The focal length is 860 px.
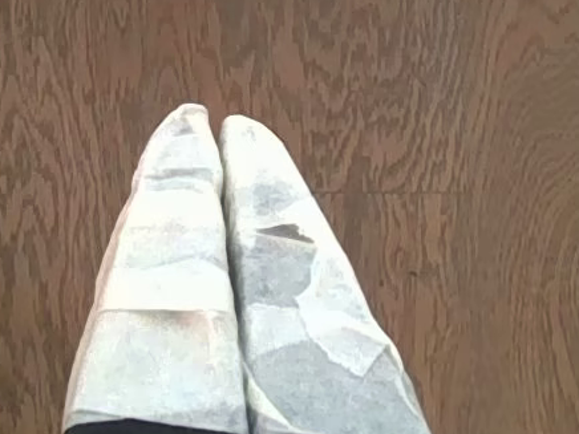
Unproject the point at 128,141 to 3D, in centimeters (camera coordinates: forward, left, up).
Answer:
(68.9, 13.4, 6.2)

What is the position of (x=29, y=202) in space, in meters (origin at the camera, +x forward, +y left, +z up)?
(0.666, 0.209, 0.012)

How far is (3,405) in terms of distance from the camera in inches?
25.13

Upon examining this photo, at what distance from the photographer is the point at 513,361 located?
71.5 centimetres

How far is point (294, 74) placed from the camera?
0.721m

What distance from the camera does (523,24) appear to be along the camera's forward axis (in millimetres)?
761

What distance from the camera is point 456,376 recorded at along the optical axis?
0.705 m

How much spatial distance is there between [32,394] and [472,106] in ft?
1.393

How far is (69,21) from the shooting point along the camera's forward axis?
27.38 inches

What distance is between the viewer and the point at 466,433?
699 mm

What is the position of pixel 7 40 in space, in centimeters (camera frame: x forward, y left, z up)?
(68.3, 23.6, 14.8)

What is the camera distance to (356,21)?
73.7 cm

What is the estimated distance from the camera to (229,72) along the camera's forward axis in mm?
712
